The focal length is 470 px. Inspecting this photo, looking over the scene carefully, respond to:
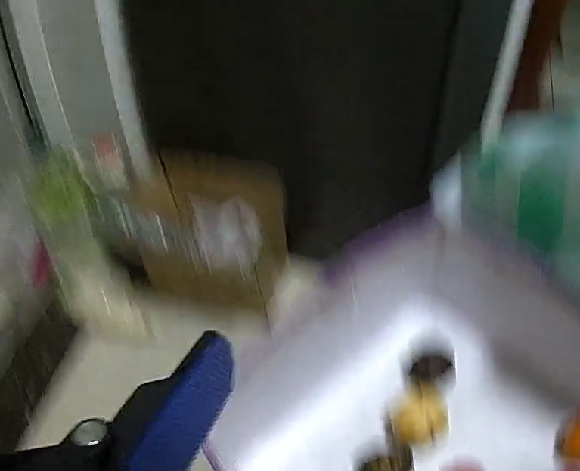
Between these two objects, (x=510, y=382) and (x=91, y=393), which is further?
(x=91, y=393)

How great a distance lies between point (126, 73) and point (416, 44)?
52.4 centimetres

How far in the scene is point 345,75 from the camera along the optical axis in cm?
65.2

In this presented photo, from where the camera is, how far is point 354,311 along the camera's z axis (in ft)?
1.083

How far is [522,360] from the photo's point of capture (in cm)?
35.4

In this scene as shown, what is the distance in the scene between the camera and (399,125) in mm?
682

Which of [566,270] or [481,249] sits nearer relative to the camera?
[566,270]

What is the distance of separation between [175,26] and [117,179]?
282mm

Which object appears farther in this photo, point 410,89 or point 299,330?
point 410,89

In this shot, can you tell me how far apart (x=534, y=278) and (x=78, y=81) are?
859 millimetres

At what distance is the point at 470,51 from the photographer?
1.875ft

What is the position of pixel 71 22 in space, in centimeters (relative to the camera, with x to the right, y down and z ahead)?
(-42.2, -36.5, 71.9)

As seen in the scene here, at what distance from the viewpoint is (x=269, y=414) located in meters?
0.320

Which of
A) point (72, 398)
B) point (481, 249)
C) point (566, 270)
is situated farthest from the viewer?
point (72, 398)

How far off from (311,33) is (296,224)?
0.418 m

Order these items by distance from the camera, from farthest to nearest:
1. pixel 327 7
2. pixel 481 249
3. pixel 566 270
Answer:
pixel 327 7 > pixel 481 249 > pixel 566 270

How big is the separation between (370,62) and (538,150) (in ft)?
1.148

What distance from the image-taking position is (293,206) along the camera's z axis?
0.907 metres

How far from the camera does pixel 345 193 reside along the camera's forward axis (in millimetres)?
831

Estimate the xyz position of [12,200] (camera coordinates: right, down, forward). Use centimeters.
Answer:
(-63.7, -6.4, 91.4)

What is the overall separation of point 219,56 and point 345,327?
544mm

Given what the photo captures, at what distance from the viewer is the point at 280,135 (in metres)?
0.788

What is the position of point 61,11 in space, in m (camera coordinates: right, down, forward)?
(-0.443, -0.383, 0.707)
